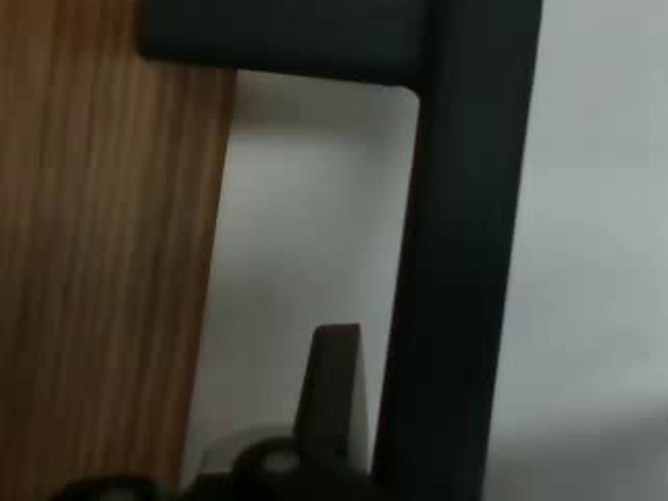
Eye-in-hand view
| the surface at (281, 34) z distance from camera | 7 inches |
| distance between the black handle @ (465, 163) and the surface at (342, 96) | 3 inches |
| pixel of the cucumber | no cucumber in this image |
